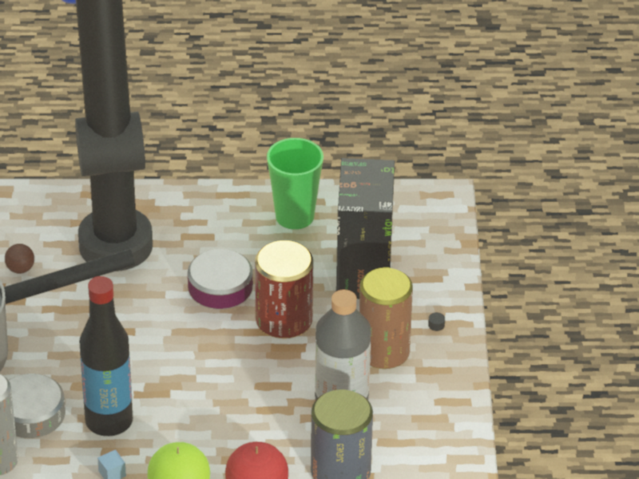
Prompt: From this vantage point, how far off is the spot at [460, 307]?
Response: ~3.47 meters

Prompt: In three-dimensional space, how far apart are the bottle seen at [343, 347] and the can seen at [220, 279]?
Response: ~0.27 meters

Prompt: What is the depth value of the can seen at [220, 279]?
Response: ~3.46 meters

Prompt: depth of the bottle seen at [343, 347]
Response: ~3.25 meters

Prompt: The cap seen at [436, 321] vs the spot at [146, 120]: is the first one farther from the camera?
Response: No

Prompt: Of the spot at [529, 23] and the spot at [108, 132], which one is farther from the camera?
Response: The spot at [529, 23]

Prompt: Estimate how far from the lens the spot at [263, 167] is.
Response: ~4.99 meters

